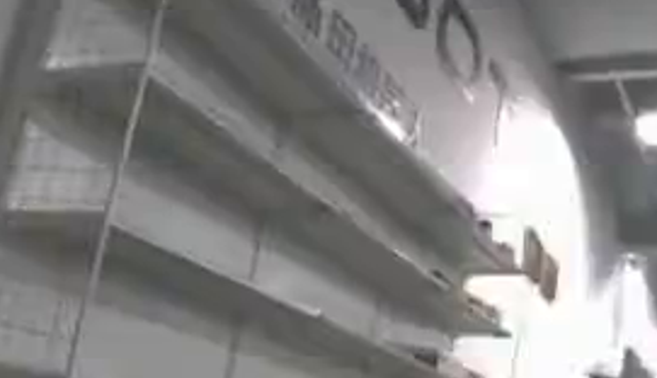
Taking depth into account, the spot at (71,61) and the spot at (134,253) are 1.3 feet apart.
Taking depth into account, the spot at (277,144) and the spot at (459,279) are 4.0 feet apart.
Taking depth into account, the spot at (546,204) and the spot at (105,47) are 8.7 feet apart.
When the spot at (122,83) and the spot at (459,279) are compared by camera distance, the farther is the spot at (459,279).
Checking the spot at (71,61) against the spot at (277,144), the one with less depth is the spot at (71,61).
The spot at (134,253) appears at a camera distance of 4.8 feet.
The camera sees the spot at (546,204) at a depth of 12.4 feet.
